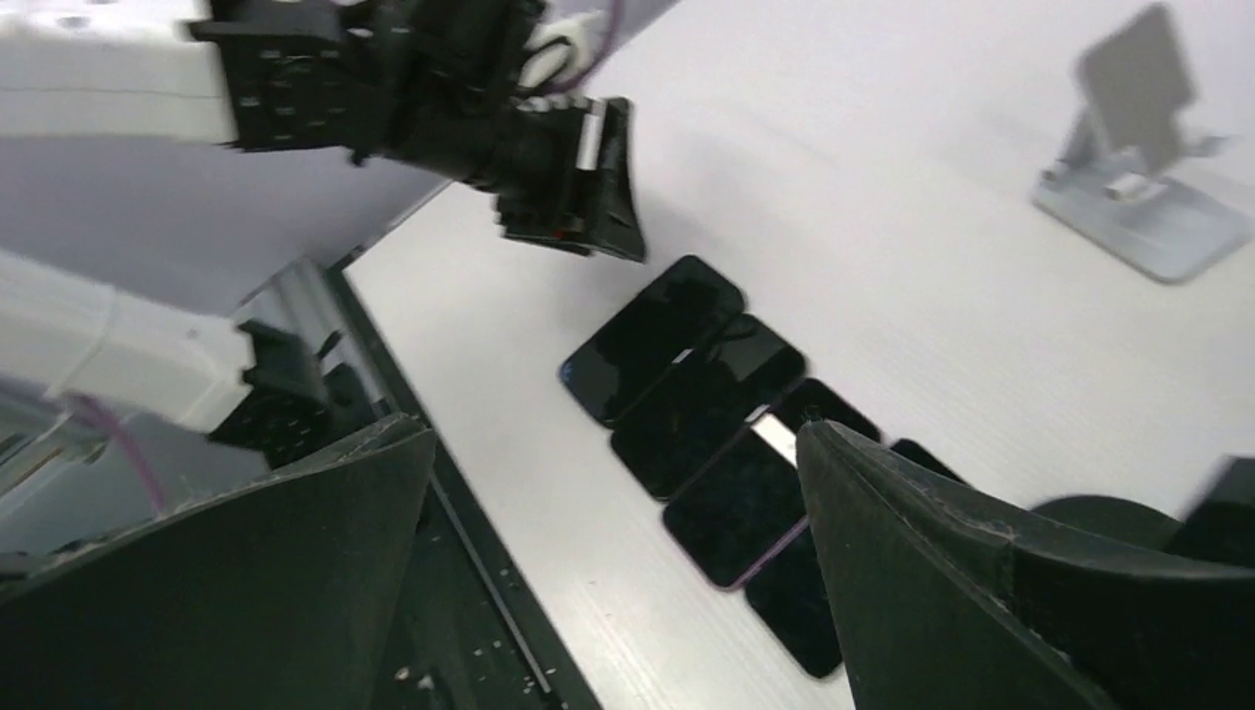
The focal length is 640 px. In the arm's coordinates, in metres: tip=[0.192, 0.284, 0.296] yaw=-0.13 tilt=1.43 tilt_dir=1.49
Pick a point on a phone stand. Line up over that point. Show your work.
Phone stand: pixel (1109, 193)
Spot straight below the gripper: (776, 618)
Error right in the image: about 0.236 m
Error up in the image: about 0.225 m
Image right, in the arm's axes = (cos(yaw), sin(yaw)) = (cos(-0.13), sin(-0.13)) = (0.992, -0.130)
Image up, in the arm's axes = (-sin(yaw), cos(yaw)) = (0.130, 0.992)
Move = error right * image right + error up * image up = 0.236 * (0.992, -0.130) + 0.225 * (0.130, 0.992) = (0.263, 0.193) m
Goal = tip + move = (0.192, 0.284) + (0.263, 0.193) = (0.455, 0.477) m
Length of the move = sqrt(0.263^2 + 0.193^2) = 0.326 m
Already lined up (within 0.02 m)? 0.326 >= 0.02, so no
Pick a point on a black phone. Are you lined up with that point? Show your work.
Black phone: pixel (786, 592)
Spot straight below the gripper: (776, 618)
Error right in the image: about 0.007 m
Error up in the image: about 0.014 m
Image right, in the arm's axes = (cos(yaw), sin(yaw)) = (cos(-0.13), sin(-0.13)) = (0.992, -0.130)
Image up, in the arm's axes = (-sin(yaw), cos(yaw)) = (0.130, 0.992)
Move = error right * image right + error up * image up = 0.007 * (0.992, -0.130) + 0.014 * (0.130, 0.992) = (0.009, 0.013) m
Goal = tip + move = (0.192, 0.284) + (0.009, 0.013) = (0.201, 0.297) m
Length of the move = sqrt(0.009^2 + 0.013^2) = 0.016 m
Lined up (within 0.02 m)? 0.016 < 0.02, so yes
